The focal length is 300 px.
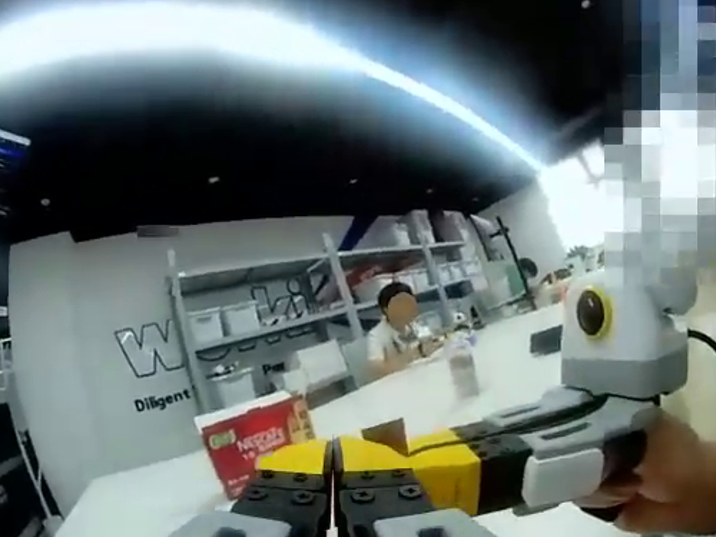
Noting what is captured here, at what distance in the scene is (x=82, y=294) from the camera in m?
1.827

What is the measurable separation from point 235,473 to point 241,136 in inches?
92.00

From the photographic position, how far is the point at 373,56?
5.877 ft

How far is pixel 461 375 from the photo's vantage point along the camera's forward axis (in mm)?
712

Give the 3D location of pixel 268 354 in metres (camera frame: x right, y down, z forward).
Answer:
(-0.872, 0.827, 2.772)

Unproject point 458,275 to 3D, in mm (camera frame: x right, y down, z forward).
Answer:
(1460, 82, 4219)

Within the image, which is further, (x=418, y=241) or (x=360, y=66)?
(x=418, y=241)

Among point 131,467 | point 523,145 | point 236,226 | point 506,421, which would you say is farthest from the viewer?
point 523,145

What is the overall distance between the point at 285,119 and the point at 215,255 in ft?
4.969

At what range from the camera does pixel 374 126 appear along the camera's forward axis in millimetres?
2668

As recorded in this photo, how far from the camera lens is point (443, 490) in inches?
3.23

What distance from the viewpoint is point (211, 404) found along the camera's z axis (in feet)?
6.446

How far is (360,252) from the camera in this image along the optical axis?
10.477 feet

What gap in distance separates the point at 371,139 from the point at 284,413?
2785mm

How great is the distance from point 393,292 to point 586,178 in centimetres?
412.1

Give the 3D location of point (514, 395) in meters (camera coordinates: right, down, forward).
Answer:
(0.363, 0.279, 0.578)

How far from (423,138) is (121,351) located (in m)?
3.644

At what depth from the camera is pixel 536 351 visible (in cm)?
80.4

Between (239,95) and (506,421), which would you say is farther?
(239,95)

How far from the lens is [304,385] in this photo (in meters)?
2.298

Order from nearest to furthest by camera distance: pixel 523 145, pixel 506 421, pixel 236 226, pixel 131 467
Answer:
pixel 506 421 → pixel 131 467 → pixel 236 226 → pixel 523 145

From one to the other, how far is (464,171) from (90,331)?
484.9 cm
